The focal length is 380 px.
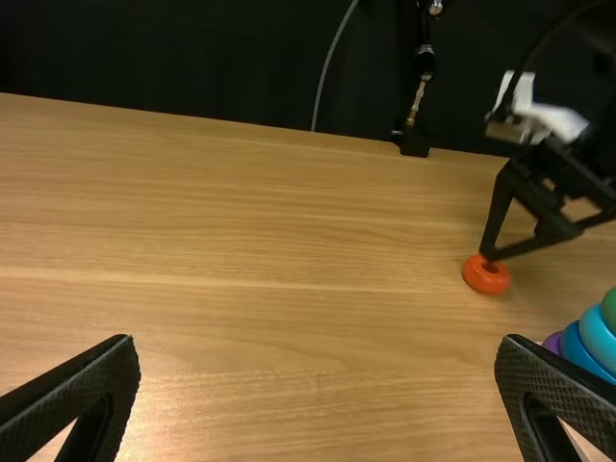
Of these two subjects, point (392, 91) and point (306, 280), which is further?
point (392, 91)

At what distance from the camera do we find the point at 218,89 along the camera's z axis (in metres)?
0.645

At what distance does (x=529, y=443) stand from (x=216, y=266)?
0.279 m

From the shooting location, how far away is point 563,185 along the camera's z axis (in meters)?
0.258

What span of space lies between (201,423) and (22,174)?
1.065 ft

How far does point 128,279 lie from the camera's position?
0.291 metres

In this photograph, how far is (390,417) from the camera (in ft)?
0.781

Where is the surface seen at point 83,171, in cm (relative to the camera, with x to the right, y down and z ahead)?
(-24.4, -6.1, 40.0)

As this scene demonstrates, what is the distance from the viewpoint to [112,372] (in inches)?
2.82

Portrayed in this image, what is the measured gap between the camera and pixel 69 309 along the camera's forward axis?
260 mm

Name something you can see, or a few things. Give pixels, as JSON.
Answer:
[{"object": "orange ring", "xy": [486, 282]}]

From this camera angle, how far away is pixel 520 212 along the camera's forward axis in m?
0.509

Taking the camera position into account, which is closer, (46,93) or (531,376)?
(531,376)

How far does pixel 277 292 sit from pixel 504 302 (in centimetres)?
21.2

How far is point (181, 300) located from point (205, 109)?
0.471 m

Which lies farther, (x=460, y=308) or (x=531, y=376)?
(x=460, y=308)

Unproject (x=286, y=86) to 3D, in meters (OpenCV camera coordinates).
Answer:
(-0.043, -0.247, 0.651)

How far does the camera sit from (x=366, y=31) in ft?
2.005
